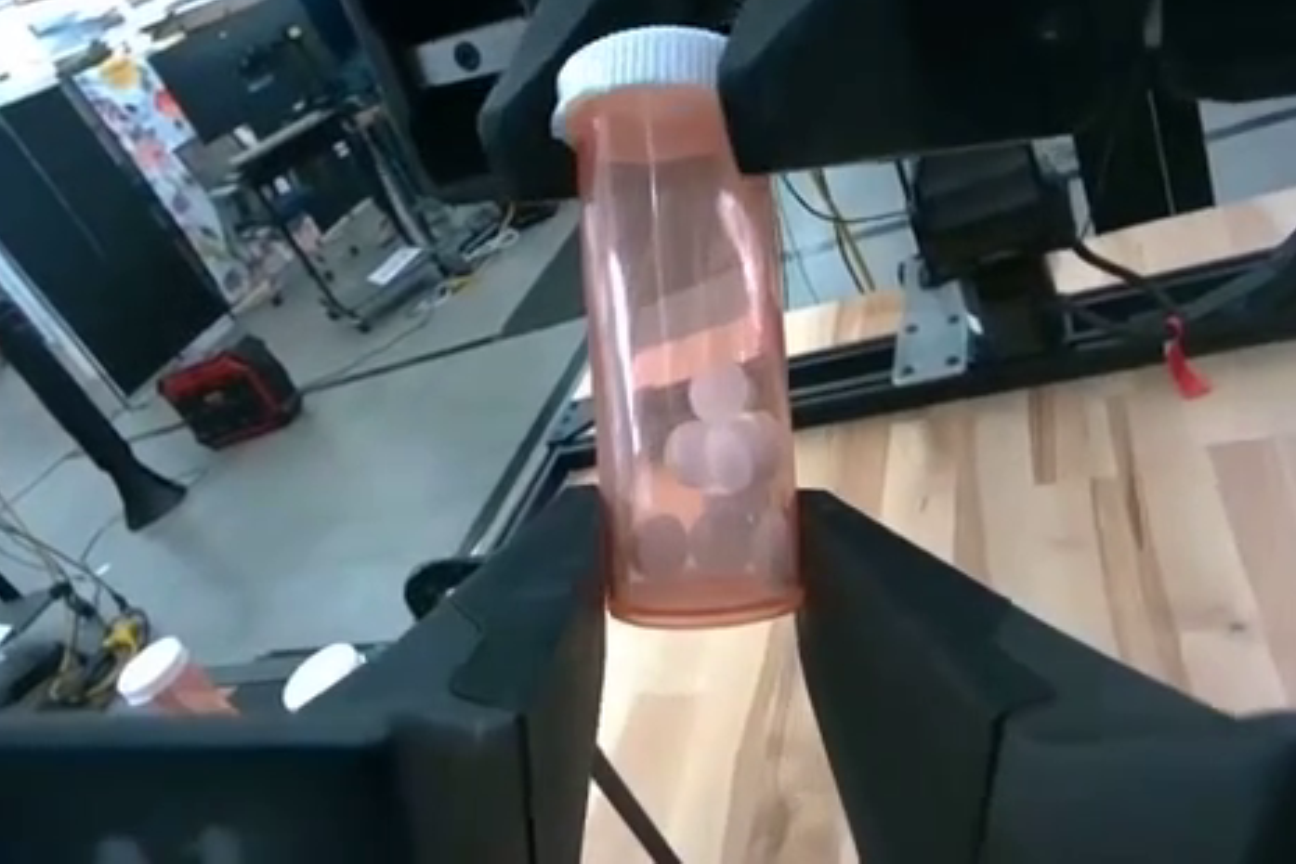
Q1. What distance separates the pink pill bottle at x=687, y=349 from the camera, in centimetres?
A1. 9.9 cm

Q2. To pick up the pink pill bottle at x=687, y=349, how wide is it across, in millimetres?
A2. 22 mm

